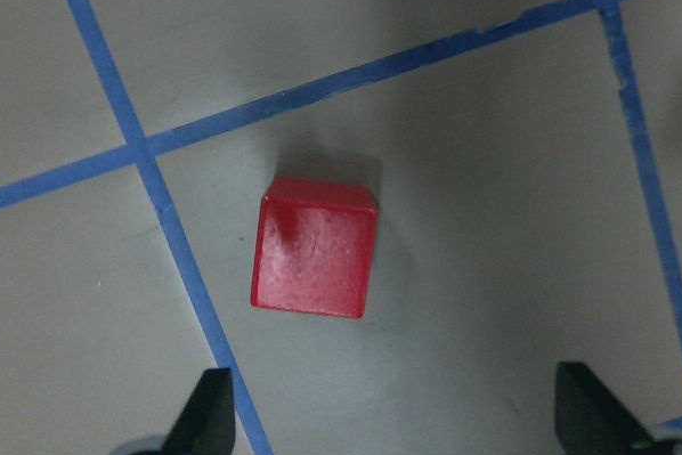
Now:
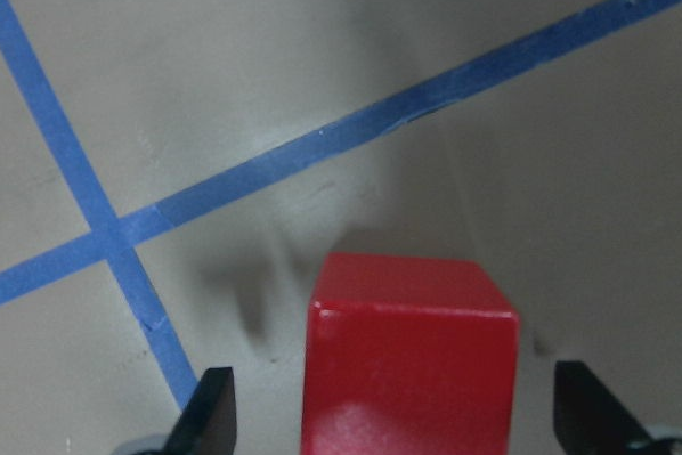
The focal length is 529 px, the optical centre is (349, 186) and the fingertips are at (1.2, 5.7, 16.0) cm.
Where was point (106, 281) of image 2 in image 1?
[134, 177]
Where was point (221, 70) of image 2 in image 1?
[222, 48]
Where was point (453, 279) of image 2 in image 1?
[348, 193]
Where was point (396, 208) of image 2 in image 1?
[325, 146]
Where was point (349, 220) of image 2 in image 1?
[295, 152]
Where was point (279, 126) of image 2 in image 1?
[257, 87]
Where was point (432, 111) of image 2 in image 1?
[355, 87]
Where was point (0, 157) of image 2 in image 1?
[69, 89]
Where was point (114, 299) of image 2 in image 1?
[139, 190]
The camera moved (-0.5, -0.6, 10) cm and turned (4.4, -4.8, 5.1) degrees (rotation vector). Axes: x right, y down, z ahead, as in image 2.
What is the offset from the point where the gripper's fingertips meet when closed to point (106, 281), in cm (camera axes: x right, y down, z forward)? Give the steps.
Match in image 1: (134, 177)
Lens distortion: small
With the camera's turn undone = (134, 177) rotated by (-4.4, 4.8, -5.1) degrees = (185, 234)
Parallax in x = 185 - 106 = 79 px
Pixels from centre = 185 - 349 = -164 px
Depth = (focal length · move right - pixels from centre · move ahead) / parallax = (529 · (-0.5) - (-164) · 10) / 79 = (-264.5 - (-1640)) / 79 = 1375.5 / 79 = 17.4 cm
Right of the camera = (x - centre x) · depth / focal length = (106 - 349) · 17.4 / 529 = -8.0 cm
Down from the camera = (y - centre y) · depth / focal length = (281 - 186) · 17.4 / 529 = 3.1 cm
Offset = (right, down, depth) - fingertips = (-8.0, 3.1, 17.4) - (1.2, 5.7, 16.0) = (-9.2, -2.6, 1.4) cm
Between the fingers? no
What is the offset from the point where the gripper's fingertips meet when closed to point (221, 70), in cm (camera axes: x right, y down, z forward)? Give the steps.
Match in image 1: (222, 48)
Lens distortion: small
With the camera's turn undone = (222, 48) rotated by (-4.4, 4.8, -5.1) degrees = (260, 102)
Parallax in x = 260 - 221 = 39 px
Pixels from centre = 260 - 349 = -89 px
Depth = (focal length · move right - pixels from centre · move ahead) / parallax = (529 · (-0.5) - (-89) · 10) / 39 = (-264.5 - (-890)) / 39 = 625.5 / 39 = 16.0 cm
Right of the camera = (x - centre x) · depth / focal length = (221 - 349) · 16.0 / 529 = -3.9 cm
Down from the camera = (y - centre y) · depth / focal length = (70 - 186) · 16.0 / 529 = -3.5 cm
Offset = (right, down, depth) - fingertips = (-3.9, -3.5, 16.0) - (1.2, 5.7, 16.0) = (-5.1, -9.2, 0.0) cm
Between the fingers? no
